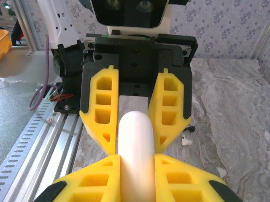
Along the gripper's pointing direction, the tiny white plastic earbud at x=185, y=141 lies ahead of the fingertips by 21.6 centimeters.
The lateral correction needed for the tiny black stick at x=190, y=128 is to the right.
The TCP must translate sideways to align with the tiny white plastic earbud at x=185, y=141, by 10.7 centimeters right.
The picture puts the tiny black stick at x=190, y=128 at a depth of 39.4 centimeters.
